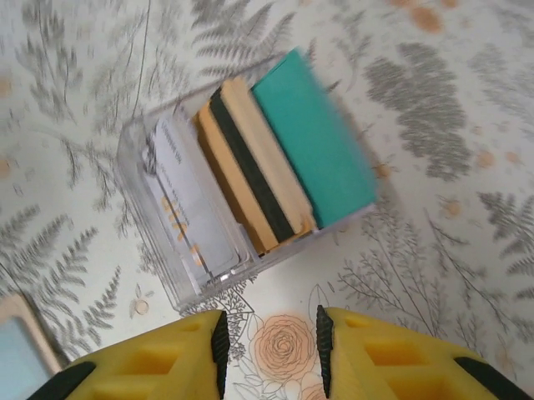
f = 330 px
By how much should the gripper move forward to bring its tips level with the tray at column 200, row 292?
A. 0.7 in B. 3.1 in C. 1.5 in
B
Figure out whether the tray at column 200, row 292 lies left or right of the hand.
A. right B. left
B
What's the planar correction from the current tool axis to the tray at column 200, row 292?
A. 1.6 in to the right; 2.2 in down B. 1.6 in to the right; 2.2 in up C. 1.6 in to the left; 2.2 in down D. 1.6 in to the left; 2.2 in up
C
